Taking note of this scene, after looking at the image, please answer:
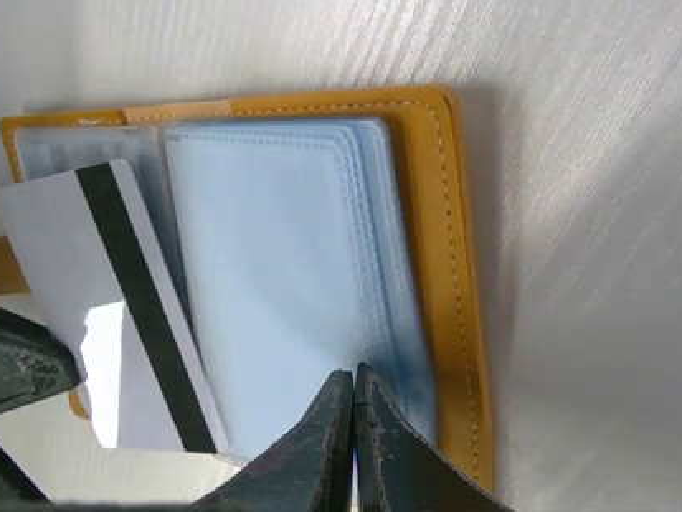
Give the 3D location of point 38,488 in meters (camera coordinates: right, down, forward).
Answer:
(-0.137, 0.105, 0.292)

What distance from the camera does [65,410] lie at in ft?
0.833

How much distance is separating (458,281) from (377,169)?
0.027 m

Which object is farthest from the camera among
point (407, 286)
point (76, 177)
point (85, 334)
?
point (85, 334)

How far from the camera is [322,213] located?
134mm

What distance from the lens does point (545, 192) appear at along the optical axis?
4.63 inches

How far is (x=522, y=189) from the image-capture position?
0.120 meters

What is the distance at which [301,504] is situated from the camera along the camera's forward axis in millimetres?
74

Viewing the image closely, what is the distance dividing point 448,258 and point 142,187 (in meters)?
0.088

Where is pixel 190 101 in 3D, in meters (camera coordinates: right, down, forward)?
(-0.037, -0.038, 0.165)

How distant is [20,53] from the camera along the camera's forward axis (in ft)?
0.667

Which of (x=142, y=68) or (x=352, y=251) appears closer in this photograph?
(x=352, y=251)

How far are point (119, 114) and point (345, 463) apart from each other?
0.410 feet

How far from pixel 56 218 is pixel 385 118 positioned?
4.06 inches

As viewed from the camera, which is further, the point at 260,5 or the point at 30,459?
the point at 30,459

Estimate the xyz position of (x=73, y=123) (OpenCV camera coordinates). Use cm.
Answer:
(-7.5, -3.7, 18.7)

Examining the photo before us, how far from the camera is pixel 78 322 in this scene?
192 millimetres

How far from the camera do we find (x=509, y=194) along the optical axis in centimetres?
12.2

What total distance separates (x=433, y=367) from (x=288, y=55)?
0.244 feet

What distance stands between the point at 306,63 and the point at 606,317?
0.081 metres

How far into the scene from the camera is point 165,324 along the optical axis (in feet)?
0.576

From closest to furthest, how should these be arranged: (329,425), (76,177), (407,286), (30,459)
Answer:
(329,425), (407,286), (76,177), (30,459)

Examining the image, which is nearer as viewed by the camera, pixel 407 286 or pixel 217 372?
pixel 407 286
